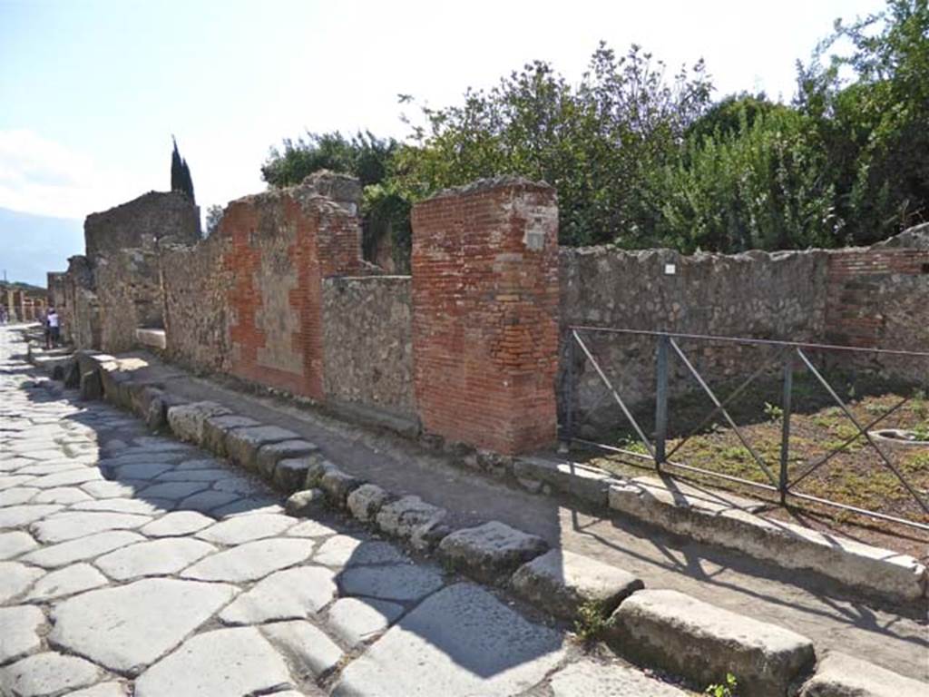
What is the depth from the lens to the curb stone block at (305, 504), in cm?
476.6
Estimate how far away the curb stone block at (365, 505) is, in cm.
449.6
